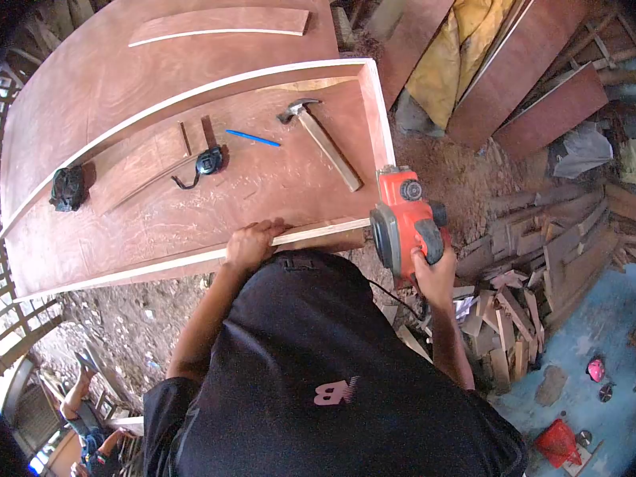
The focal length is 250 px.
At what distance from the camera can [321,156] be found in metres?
0.558

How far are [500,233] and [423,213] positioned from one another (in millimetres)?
1735

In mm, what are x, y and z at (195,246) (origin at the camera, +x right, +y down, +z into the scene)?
(-324, 20, 589)

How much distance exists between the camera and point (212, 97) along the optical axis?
1.506 feet

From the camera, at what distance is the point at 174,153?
1.541ft

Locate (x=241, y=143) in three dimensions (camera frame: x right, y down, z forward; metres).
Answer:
(-0.186, -0.228, 0.534)

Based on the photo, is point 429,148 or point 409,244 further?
point 429,148

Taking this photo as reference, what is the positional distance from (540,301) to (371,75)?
2.093 m

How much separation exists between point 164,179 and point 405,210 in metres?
0.580

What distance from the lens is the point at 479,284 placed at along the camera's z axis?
60.14 inches

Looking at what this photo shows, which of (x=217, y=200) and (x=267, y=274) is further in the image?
(x=217, y=200)

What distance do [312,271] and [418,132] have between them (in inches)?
54.25

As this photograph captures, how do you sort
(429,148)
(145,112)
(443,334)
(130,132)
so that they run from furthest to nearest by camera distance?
1. (429,148)
2. (130,132)
3. (145,112)
4. (443,334)

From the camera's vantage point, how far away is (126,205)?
21.09 inches

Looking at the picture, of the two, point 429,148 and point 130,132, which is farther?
point 429,148

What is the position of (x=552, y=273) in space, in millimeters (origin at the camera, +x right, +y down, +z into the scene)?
(1922, 288, 1292)

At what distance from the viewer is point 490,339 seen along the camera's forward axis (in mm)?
1413

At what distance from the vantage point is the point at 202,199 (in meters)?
0.559

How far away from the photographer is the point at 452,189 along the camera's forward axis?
1579 mm

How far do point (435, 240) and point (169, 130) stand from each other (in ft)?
2.010

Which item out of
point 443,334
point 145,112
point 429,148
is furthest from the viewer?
point 429,148

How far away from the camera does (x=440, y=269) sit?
0.370 meters

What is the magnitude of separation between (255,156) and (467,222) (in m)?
1.704
